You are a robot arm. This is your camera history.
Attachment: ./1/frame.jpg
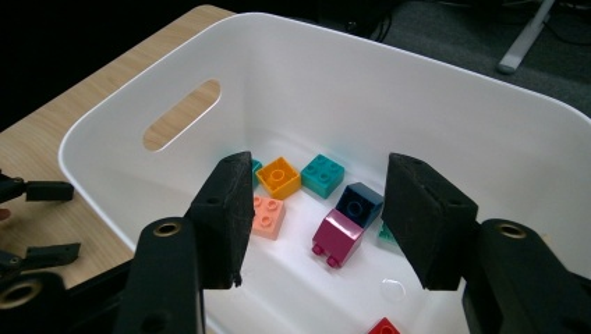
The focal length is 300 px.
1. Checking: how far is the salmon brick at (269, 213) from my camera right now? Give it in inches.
11
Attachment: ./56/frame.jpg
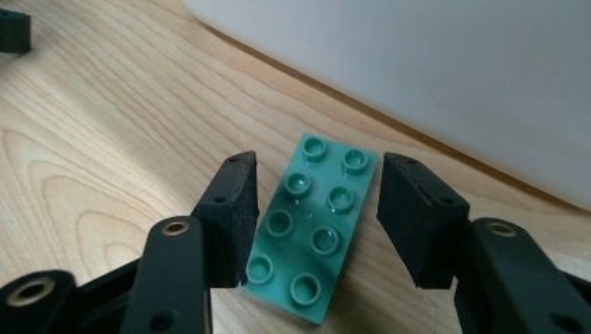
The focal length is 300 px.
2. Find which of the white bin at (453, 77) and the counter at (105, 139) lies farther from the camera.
counter
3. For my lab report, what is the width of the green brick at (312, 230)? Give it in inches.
1
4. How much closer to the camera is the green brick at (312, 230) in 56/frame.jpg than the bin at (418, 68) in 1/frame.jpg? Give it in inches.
3
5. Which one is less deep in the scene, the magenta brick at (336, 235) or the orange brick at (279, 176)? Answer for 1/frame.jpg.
magenta brick
